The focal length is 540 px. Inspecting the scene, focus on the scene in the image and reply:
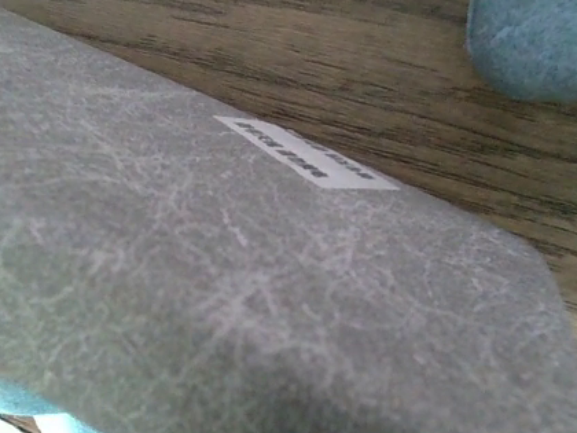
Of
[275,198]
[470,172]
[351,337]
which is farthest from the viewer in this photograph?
[470,172]

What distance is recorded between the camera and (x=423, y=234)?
7.3cm

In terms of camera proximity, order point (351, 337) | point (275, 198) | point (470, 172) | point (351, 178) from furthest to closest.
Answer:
point (470, 172), point (351, 178), point (275, 198), point (351, 337)

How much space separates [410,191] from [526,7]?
33 mm

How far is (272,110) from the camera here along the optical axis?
122mm

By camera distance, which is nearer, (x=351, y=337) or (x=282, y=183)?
(x=351, y=337)

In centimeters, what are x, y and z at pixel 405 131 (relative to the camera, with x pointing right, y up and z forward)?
(2.4, 1.8, 11.4)

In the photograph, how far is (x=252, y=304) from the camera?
0.041 m

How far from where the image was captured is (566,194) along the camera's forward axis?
107 millimetres

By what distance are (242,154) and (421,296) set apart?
1.40 inches

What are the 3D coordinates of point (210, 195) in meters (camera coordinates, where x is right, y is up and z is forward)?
(-0.008, 0.002, 0.058)

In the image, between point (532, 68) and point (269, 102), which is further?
point (269, 102)

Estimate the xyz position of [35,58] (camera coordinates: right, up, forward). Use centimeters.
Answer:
(-4.0, 2.5, 8.6)

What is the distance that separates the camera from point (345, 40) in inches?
4.54

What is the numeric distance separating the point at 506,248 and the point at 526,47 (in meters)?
0.029

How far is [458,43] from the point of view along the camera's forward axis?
0.358ft

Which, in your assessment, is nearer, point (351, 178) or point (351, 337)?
point (351, 337)

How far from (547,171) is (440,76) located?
0.093 ft

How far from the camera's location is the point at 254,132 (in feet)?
0.306

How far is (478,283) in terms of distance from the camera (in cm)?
6.3

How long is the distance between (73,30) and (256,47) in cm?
4.8

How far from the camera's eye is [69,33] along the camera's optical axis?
13.4 cm
